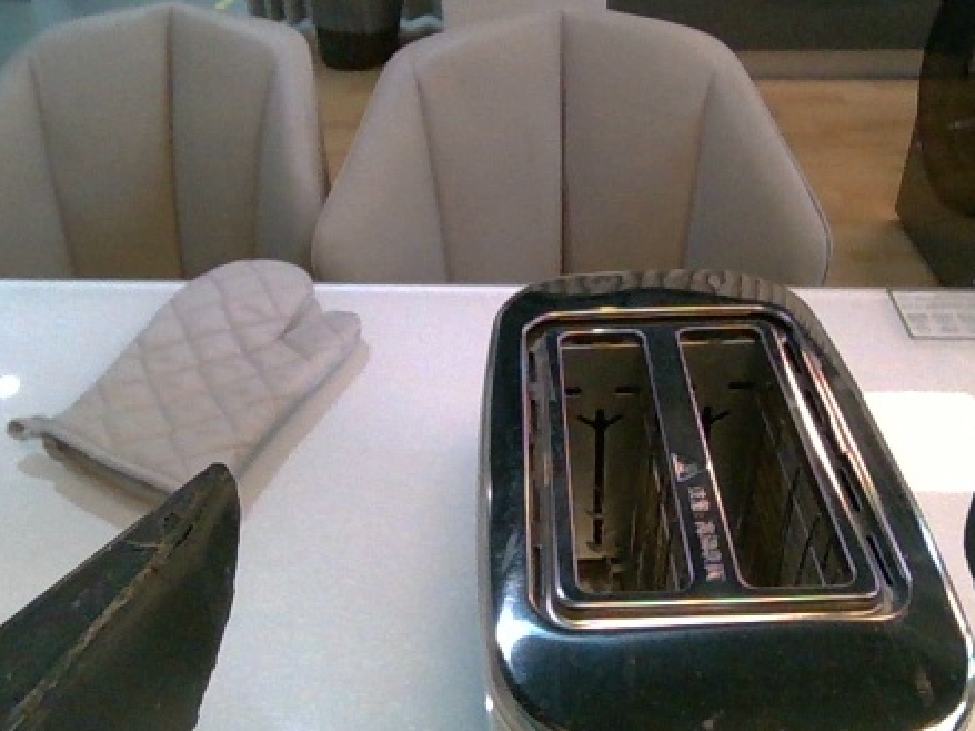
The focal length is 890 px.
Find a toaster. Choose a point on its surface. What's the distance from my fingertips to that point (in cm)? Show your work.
Where the fingertips would meet: pixel (598, 502), depth: about 10.0 cm
Toaster: pixel (729, 638), depth: about 26.3 cm
Forward = object depth - fingertip depth = 26.3 - 10.0 = 16.3 cm
Right of the fingertips: about 5.2 cm
Down from the fingertips: about 7.8 cm
Straight-line distance = sqrt(forward^2 + right^2 + down^2) = sqrt(16.3^2 + 5.2^2 + 7.8^2) = 18.8 cm
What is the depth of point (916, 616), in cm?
26.8
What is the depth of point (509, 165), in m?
0.900
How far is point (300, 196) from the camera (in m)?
0.877
